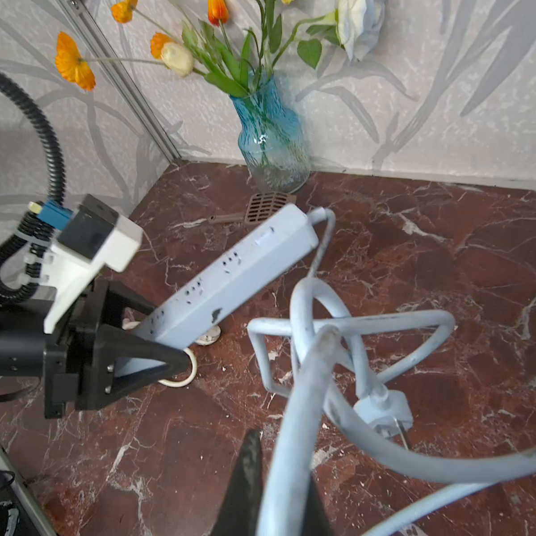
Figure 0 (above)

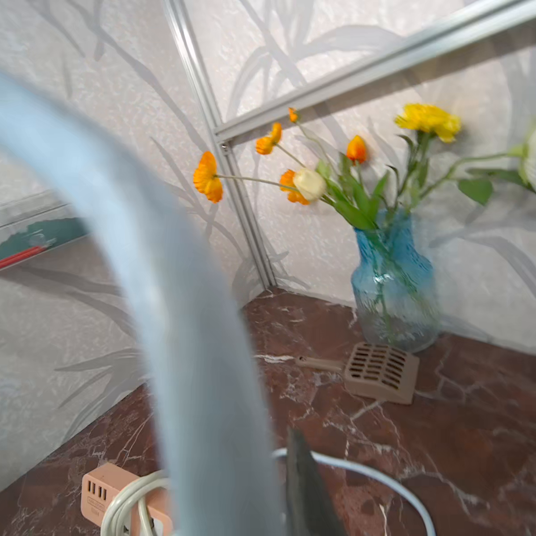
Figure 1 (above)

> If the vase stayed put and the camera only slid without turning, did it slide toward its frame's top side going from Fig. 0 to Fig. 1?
yes
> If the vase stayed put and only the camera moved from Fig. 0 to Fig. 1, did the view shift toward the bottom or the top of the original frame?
the top
